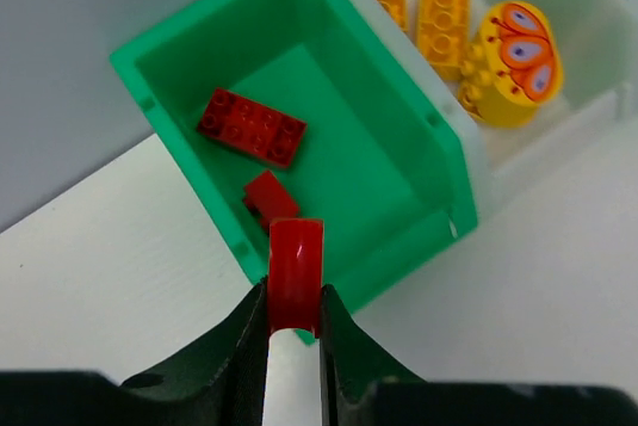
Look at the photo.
Question: Need to know how long the red lego near (236, 122) is before moving on. Tell me briefly.
Answer: Looks like 6.3 centimetres.

Question: How much is the width of the red lego near (236, 122)? Tell me briefly.
Answer: Roughly 3.2 centimetres.

Question: Report the depth value at the white container. Answer in a sentence.
Answer: I'd say 25.0 centimetres.

